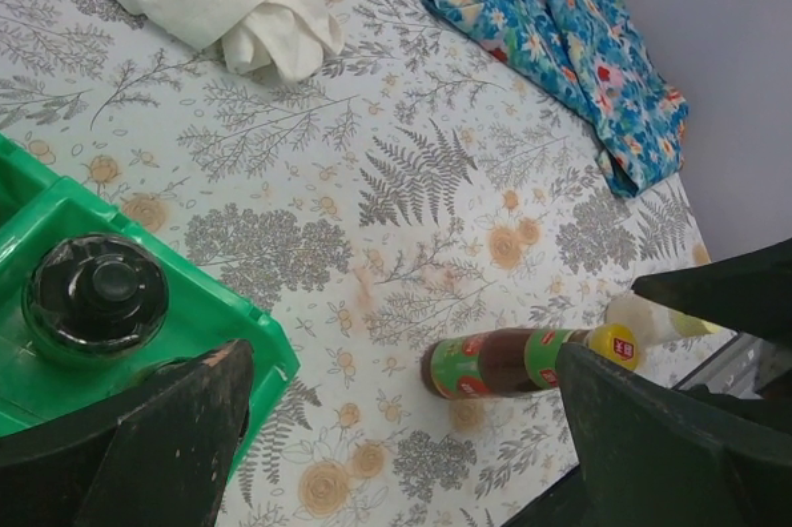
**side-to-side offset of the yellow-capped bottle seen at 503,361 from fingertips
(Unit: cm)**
6.7 cm right

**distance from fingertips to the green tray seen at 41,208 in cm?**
Approximately 22.2 cm

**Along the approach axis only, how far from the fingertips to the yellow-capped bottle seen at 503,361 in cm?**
Approximately 11.5 cm

